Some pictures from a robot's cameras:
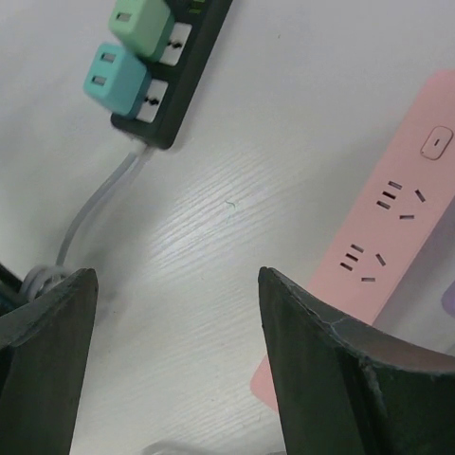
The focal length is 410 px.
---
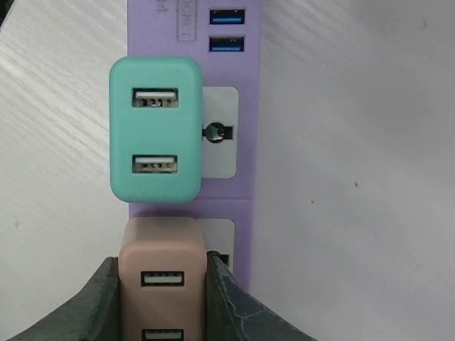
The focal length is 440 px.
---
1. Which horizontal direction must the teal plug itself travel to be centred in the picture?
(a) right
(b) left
a
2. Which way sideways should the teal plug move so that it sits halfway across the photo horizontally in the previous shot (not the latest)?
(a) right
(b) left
a
